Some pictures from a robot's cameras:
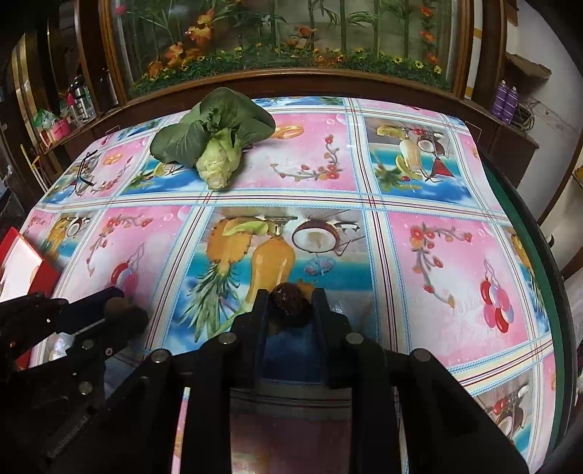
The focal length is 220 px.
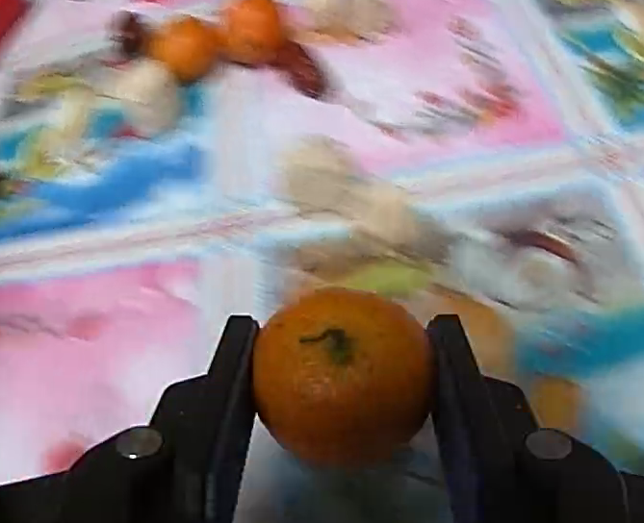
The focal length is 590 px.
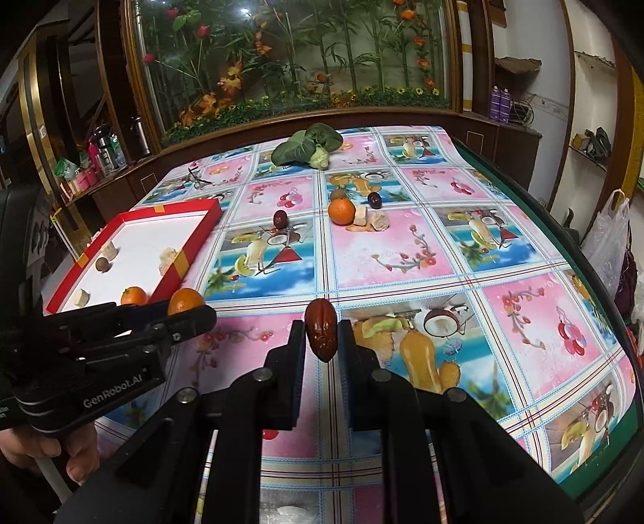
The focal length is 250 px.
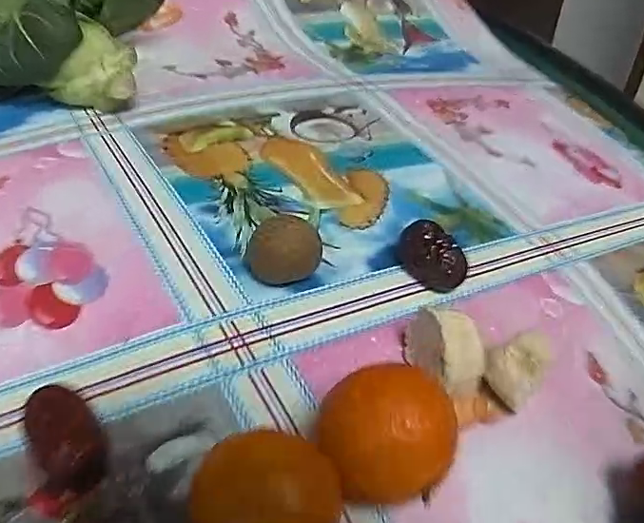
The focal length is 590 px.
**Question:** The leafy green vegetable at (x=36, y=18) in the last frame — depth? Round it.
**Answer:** Close to 0.22m.

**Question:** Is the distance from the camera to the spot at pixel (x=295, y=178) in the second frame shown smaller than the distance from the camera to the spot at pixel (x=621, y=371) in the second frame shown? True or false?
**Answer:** False

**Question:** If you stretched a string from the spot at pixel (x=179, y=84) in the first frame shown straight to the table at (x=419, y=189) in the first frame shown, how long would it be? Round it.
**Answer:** 1.10m or so.

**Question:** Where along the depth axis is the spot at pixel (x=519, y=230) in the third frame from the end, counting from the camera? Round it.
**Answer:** Roughly 0.18m.

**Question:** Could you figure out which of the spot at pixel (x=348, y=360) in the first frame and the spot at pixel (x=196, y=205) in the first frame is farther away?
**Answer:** Probably the spot at pixel (x=196, y=205) in the first frame.

